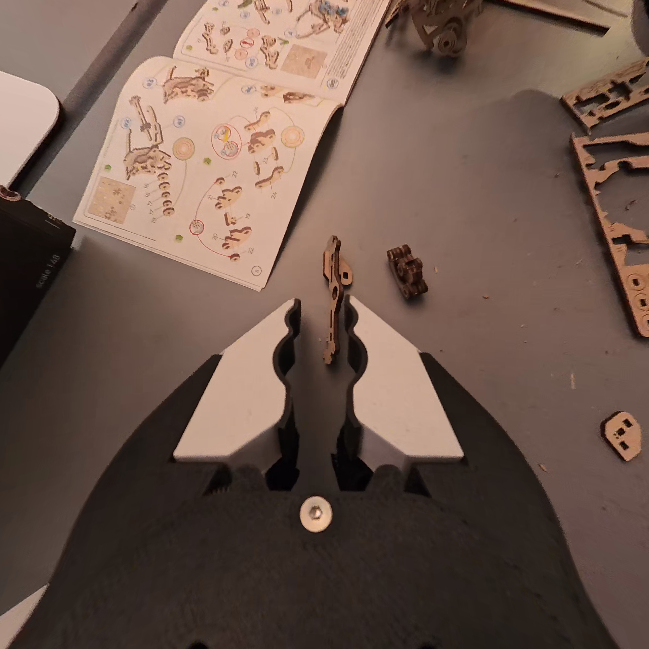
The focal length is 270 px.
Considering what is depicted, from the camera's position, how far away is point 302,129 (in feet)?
0.568

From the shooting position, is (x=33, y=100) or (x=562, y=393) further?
(x=33, y=100)

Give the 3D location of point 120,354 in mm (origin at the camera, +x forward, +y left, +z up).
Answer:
(164, 123, -18)

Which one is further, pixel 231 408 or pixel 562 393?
pixel 562 393

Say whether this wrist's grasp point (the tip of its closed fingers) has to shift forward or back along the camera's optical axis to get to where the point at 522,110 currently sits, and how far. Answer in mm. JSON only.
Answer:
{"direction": "forward", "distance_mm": 37}

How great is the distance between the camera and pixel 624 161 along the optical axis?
172mm

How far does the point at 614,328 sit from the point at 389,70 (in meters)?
0.228

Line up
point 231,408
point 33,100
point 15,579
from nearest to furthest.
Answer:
point 231,408 → point 15,579 → point 33,100

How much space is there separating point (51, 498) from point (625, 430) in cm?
30.8

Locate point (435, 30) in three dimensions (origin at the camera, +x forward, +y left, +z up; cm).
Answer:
(19.3, -7.9, 20.9)

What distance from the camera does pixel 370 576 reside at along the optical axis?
0.140ft

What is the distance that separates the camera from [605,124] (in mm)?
184

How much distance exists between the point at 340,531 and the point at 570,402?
16.6 cm

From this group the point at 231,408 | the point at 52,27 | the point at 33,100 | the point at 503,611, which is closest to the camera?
the point at 503,611

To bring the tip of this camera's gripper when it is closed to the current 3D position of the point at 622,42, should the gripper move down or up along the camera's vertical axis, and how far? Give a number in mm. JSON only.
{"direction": "up", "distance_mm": 191}

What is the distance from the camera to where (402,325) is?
0.531 ft

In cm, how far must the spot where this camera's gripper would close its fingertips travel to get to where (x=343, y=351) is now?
3.3

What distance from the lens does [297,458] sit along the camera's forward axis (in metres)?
0.148

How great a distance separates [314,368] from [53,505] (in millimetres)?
158

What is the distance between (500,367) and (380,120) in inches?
7.24

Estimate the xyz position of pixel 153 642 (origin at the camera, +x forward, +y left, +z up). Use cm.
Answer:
(3.7, 2.3, -4.4)

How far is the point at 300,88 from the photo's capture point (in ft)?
0.649

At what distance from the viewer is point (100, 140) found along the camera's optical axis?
0.648ft

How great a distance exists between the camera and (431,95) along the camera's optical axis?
195 mm

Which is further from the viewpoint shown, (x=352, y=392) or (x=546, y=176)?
(x=546, y=176)

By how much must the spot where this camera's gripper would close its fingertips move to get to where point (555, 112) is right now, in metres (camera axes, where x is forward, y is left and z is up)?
(0.035, -0.160, 0.132)

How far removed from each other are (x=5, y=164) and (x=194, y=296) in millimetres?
173
